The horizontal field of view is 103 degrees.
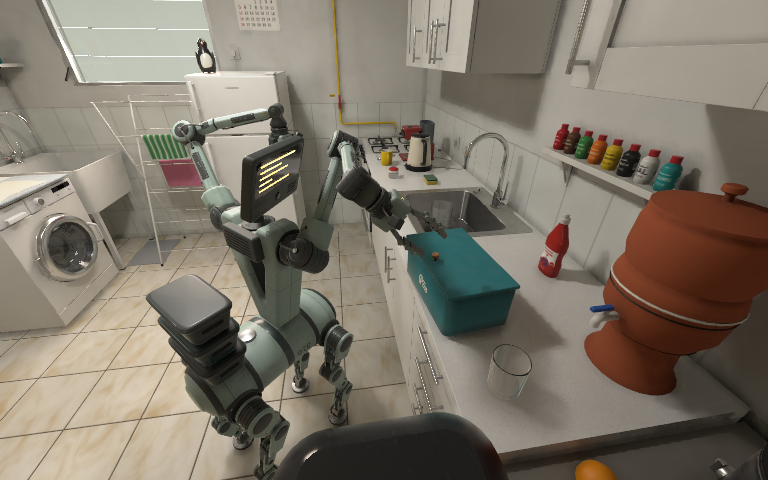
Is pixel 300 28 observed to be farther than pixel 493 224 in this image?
Yes

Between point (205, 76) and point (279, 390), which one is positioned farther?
point (205, 76)

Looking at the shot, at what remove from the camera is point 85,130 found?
8.286ft

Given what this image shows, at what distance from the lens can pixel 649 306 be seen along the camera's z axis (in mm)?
597

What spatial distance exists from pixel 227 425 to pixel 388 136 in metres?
2.500

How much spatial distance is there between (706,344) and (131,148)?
360.2 cm

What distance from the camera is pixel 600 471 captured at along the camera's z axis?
553mm

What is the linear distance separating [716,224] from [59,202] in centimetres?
312.1

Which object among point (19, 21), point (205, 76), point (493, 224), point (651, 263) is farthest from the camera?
point (19, 21)

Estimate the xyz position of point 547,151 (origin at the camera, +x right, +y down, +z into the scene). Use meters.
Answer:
(0.594, -0.322, 1.116)

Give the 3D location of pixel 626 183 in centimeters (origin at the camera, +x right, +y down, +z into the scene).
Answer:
(64.6, -15.1, 81.9)

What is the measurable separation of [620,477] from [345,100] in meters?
2.820

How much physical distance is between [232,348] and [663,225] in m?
1.080

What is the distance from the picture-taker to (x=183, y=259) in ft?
8.945

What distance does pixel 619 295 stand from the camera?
65.3 centimetres

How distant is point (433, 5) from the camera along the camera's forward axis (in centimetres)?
148.6

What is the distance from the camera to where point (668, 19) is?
469mm

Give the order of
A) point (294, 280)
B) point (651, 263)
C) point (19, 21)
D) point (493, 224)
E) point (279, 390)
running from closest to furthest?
1. point (651, 263)
2. point (294, 280)
3. point (493, 224)
4. point (279, 390)
5. point (19, 21)

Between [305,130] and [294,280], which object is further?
[305,130]

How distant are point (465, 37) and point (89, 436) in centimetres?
241.9

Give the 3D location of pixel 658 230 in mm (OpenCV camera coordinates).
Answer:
(504, -17, 563)

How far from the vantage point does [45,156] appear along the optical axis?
2.444m

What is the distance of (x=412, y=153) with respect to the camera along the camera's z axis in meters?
1.968
